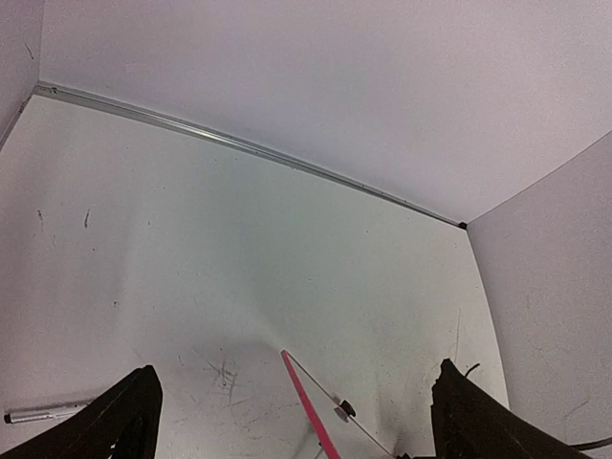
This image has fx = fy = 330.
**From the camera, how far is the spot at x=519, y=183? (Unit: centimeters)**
77 cm or so.

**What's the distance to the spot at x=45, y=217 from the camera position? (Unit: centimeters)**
Looks like 31 cm.

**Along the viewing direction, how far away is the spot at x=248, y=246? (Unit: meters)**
Somewhere near 0.46 m.

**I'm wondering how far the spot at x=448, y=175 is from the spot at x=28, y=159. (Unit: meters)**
I'd say 0.83 m.

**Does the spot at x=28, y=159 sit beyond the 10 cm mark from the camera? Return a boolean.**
true

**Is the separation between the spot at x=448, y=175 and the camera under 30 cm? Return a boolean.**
false

